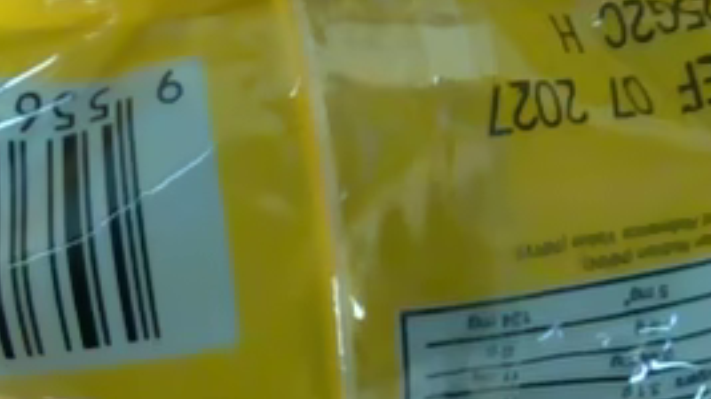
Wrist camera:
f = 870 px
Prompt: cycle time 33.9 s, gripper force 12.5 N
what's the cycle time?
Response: The cycle time is 33.9 s.

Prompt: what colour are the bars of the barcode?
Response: The barcode's bars are black.

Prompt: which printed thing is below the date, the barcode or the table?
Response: The table is below the date.

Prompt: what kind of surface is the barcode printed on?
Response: It's on shiny, yellow plastic packaging.

Prompt: Tell me the distance from the viewpoint to the spot near [235, 67]. Report lengths in cm. Reply in plain English.
Response: Roughly 6.8 cm from the viewpoint.

